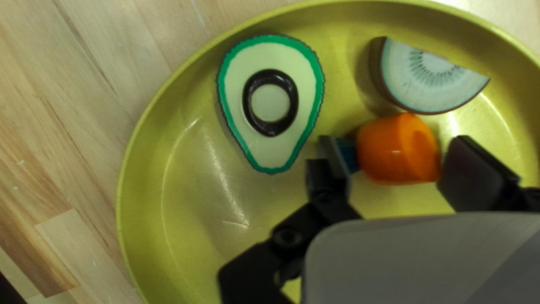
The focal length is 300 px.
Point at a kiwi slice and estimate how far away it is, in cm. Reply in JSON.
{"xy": [431, 84], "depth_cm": 13.2}
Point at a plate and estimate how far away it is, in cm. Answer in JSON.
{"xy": [186, 225], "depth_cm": 19.0}
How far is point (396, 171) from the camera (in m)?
0.141
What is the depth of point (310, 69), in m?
0.129
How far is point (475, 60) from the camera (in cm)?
14.2
